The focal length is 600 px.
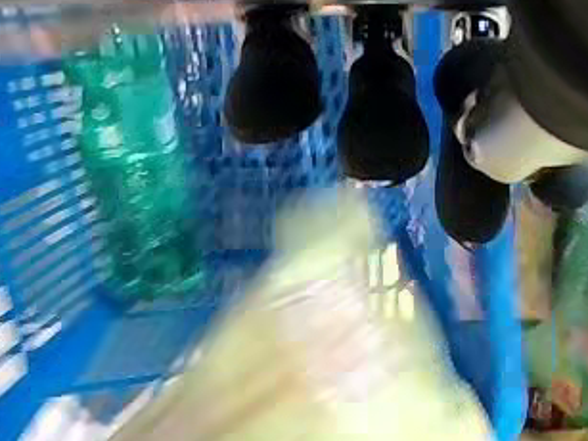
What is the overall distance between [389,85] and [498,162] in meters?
0.04

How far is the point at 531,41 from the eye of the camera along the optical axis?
2.68 inches

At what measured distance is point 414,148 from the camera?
0.12 m

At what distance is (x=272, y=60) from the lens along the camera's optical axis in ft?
0.41

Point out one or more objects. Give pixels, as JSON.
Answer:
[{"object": "green bottle", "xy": [131, 160]}]

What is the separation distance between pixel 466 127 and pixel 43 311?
316 mm

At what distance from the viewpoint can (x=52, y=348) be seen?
0.38 m

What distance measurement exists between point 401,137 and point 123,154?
11.24 inches

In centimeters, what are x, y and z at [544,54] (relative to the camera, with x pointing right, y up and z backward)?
(3.0, 2.0, -6.7)

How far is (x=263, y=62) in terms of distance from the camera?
125 mm

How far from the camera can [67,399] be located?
353 millimetres

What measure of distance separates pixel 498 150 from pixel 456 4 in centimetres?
4.0

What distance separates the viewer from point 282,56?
0.13m

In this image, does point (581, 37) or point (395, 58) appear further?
point (395, 58)

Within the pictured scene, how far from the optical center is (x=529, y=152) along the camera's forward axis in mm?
94

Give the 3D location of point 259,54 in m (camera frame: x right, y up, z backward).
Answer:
(-0.007, 0.035, -0.126)
